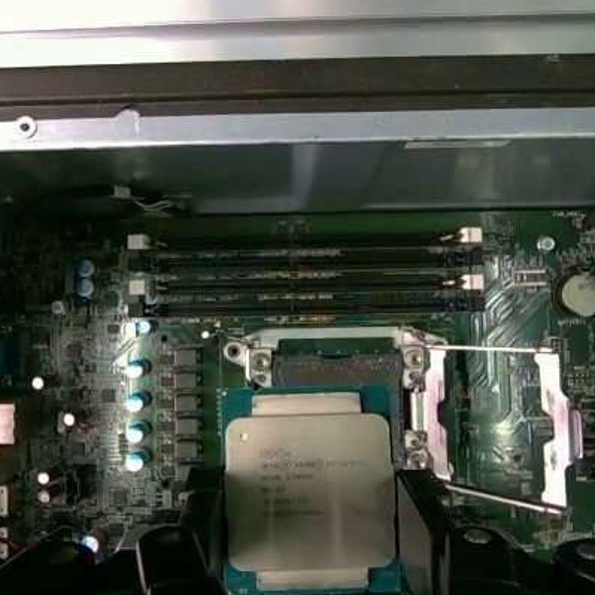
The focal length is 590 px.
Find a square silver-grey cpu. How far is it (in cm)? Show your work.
Position in the image: (310, 479)
Endpoints: (307, 415), (312, 568)
Apparent span = √((312 - 307)² + (568 - 415)²) = 153 px
Actual span ≈ 3.7 cm
Distance = focal length · actual span / apparent span = 590 · 3.7 / 153 = 14.3 cm
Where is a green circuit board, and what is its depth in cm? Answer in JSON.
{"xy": [224, 281], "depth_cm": 27.5}
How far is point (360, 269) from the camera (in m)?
0.27
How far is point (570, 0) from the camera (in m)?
0.30
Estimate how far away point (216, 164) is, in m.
0.19
